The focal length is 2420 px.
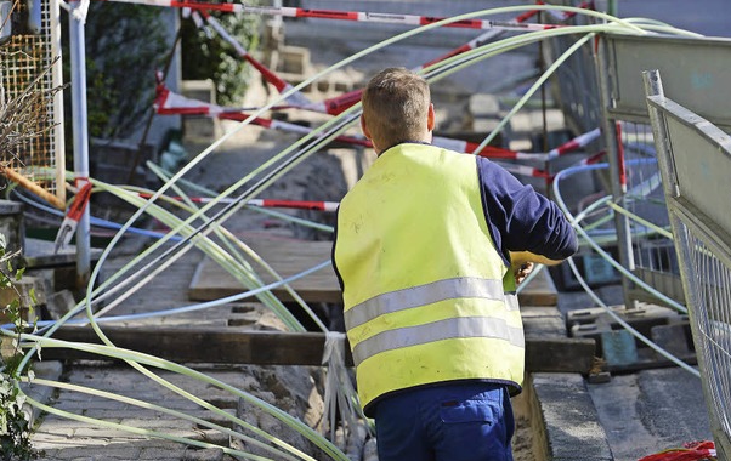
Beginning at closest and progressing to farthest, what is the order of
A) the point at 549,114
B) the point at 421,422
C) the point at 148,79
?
the point at 421,422 → the point at 148,79 → the point at 549,114

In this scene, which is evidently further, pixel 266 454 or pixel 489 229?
pixel 266 454

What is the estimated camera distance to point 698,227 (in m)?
7.93

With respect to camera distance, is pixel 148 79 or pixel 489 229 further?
pixel 148 79

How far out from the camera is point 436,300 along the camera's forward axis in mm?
7477

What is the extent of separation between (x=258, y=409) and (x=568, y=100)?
10499mm

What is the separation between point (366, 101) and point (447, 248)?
2.15 ft

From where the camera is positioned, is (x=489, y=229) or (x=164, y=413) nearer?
(x=489, y=229)

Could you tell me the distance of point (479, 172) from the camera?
7.62 metres

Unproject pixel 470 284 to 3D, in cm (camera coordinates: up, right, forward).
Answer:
(-17, 32, 748)

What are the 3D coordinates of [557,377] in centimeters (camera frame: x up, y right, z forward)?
(-73, 95, 1193)

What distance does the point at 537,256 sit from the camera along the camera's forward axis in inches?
318

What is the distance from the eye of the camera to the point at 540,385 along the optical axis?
38.4 feet

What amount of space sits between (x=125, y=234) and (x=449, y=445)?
1025cm

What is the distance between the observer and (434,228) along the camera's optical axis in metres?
7.48

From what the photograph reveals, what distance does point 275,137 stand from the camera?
2464 cm

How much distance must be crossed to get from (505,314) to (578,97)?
12777 millimetres

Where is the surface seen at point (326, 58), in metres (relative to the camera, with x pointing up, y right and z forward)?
(2.28, -0.52, 32.12)

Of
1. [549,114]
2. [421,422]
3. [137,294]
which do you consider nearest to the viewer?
[421,422]

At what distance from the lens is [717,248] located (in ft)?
24.3

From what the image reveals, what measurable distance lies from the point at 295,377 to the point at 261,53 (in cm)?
1613

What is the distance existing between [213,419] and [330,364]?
0.69 m

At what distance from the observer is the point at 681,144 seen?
27.4 ft
